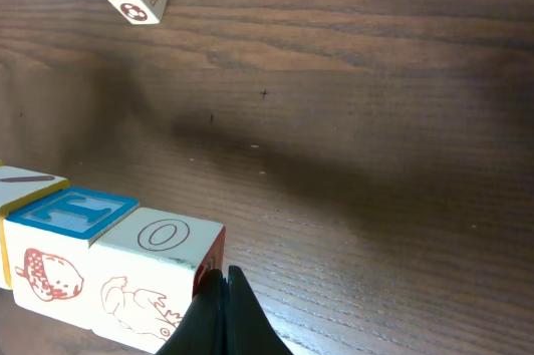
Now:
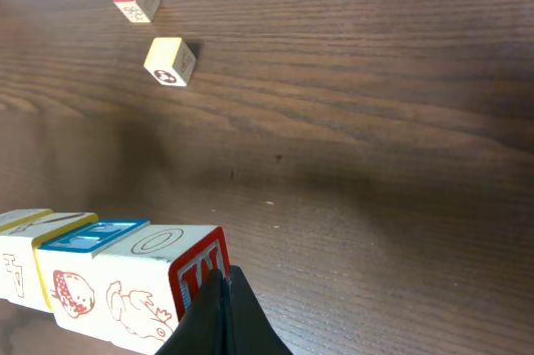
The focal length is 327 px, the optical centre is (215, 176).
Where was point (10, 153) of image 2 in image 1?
out of view
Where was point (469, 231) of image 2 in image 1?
[490, 162]
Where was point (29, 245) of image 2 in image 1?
moved
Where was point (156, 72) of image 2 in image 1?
[122, 7]
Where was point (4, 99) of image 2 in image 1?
out of view
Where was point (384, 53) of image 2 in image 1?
out of view
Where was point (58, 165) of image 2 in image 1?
[26, 124]
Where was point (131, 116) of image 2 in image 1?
[101, 63]
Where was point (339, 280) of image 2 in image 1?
[335, 228]
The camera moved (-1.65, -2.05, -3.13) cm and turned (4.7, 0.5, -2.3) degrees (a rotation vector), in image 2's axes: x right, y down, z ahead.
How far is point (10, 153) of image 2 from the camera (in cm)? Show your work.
In image 1: out of view, so can't triangulate
Estimated depth ≈ 38.5 cm
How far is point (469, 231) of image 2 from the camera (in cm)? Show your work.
In image 1: (490, 162)
Lens distortion: small
Corrected for the turn = (490, 162) rotated by (-4.7, -0.5, 2.3) degrees = (485, 200)
Shift in y = 200 − 231 = -31 px
Pixels from centre = 200 − 176 = 24 px
Depth = (focal length × move down − pixels from centre × move ahead) / shift = (327 × (-2.05) − 24 × (-3.13)) / (-31) = (-670.35 − (-75.12)) / (-31) = -595.23 / (-31) = 19.2 cm
